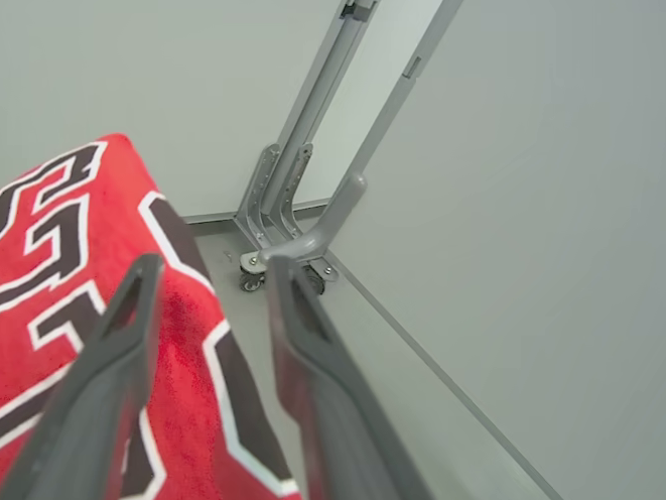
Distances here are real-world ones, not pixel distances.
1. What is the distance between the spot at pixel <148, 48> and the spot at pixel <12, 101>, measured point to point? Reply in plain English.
I get 18.4cm.
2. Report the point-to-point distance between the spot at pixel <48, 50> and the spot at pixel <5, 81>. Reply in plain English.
It's about 6.3cm.
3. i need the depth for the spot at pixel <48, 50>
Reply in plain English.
The depth is 53.0cm.
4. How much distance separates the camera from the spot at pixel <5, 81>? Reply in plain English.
It's roughly 51.5cm from the lens.
